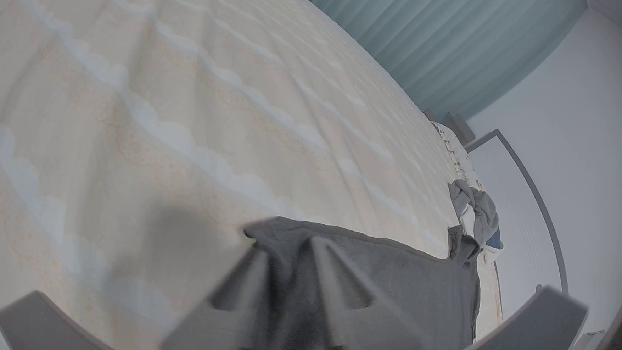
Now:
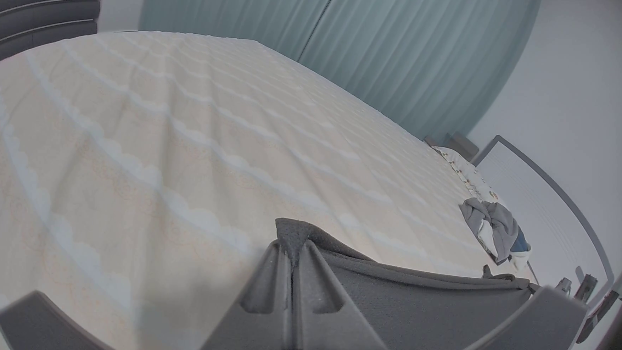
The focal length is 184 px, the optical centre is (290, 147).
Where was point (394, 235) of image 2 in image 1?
[391, 195]
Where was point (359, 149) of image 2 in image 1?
[366, 98]
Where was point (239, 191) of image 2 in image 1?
[226, 108]
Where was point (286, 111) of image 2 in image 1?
[293, 40]
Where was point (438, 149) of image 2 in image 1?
[436, 125]
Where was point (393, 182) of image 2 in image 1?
[394, 141]
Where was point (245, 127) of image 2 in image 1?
[244, 43]
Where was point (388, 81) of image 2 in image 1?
[403, 43]
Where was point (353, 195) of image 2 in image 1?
[355, 142]
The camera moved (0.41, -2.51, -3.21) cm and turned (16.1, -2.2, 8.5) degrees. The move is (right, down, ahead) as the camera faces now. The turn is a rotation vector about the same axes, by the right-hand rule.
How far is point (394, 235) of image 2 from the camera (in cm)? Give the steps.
In image 1: (391, 195)
Lens distortion: too large to triangulate
Estimated depth: about 21.2 cm
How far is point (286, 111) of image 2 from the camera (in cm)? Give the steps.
In image 1: (293, 40)
Lens distortion: too large to triangulate
Estimated depth: about 35.7 cm
